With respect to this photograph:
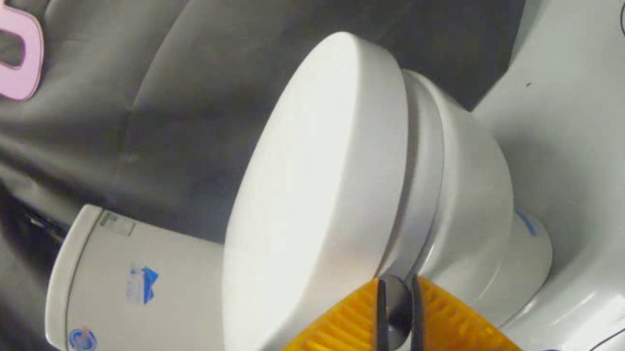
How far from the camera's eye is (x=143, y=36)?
0.53 m

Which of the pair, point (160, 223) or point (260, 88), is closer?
point (260, 88)

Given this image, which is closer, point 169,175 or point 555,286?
point 555,286

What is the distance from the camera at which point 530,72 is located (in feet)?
1.83

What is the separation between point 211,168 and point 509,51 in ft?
2.73

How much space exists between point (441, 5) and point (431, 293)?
660 mm

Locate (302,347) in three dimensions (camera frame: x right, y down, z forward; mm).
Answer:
(-7, 67, 93)

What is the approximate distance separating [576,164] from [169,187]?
91.8 centimetres

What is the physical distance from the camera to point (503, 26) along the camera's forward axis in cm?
58.7

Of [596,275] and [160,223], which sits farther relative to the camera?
[160,223]

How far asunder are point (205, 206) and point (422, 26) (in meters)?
0.75

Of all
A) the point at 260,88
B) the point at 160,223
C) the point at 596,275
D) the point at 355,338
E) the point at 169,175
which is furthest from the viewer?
the point at 160,223

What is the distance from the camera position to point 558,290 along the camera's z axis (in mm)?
329

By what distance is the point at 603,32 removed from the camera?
1.240ft

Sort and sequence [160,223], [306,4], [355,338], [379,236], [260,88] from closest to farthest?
[355,338] → [379,236] → [306,4] → [260,88] → [160,223]

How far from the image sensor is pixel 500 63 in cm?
63.4

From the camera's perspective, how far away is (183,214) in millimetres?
863

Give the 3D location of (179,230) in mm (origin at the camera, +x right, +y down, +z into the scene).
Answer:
(-418, 190, 904)

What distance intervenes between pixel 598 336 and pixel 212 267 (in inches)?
22.85

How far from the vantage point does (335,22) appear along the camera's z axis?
0.55 meters

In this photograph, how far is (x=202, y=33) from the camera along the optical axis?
1.784 ft

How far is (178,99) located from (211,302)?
472 mm

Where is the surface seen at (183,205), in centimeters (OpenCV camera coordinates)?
(-37.0, 9.6, 84.1)
